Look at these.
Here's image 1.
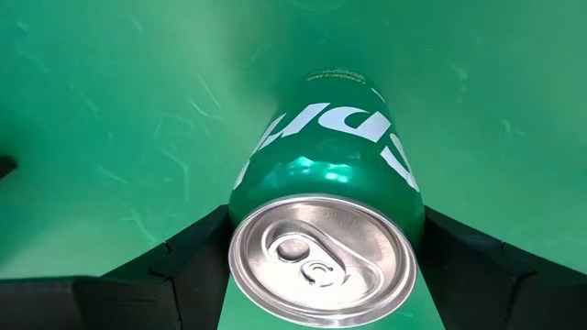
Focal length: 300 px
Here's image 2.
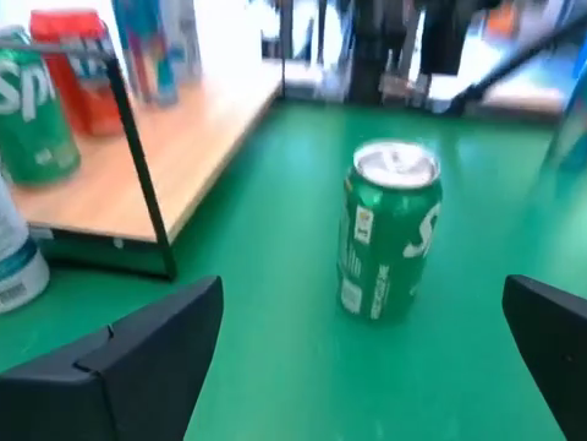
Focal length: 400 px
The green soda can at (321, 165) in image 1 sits 7 centimetres from the camera.
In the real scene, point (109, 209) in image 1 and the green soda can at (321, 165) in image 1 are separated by 22 centimetres, point to point.
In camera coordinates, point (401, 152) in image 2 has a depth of 26 centimetres.
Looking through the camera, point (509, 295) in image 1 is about 6 centimetres away.
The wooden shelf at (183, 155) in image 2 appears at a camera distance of 42 centimetres.
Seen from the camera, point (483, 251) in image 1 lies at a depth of 7 centimetres.
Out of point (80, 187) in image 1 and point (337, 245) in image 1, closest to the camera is point (337, 245) in image 1.
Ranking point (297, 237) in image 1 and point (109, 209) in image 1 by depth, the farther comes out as point (109, 209) in image 1.
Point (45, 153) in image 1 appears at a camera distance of 21 centimetres.
